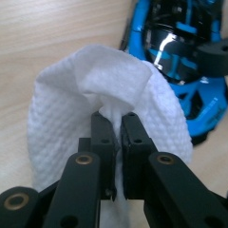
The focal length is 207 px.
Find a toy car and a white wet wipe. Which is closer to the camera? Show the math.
Toy car: at (182, 52), depth ≈ 11.9 cm
White wet wipe: at (72, 109), depth ≈ 8.8 cm
Compare the depths: 8.8 < 11.9
Closer: white wet wipe
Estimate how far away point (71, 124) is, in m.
0.090
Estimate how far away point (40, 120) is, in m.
0.088
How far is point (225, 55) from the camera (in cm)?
9.4
